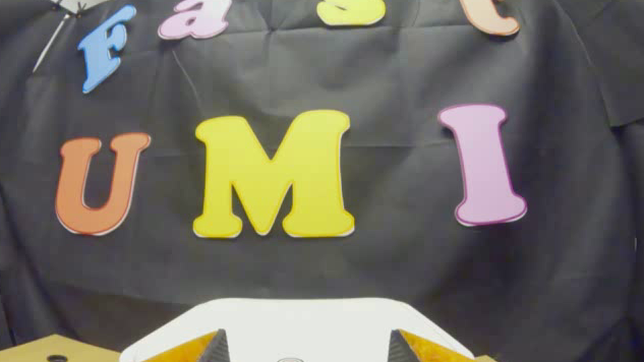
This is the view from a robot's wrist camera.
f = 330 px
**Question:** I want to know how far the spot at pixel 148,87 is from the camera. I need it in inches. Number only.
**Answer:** 29.9

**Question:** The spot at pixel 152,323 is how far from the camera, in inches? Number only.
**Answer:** 24.1

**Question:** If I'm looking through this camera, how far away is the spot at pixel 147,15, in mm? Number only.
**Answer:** 823

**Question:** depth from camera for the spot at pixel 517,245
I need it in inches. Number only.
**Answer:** 23.8

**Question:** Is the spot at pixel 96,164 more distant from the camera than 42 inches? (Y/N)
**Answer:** N

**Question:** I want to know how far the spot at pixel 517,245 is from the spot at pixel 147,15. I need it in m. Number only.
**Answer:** 1.279

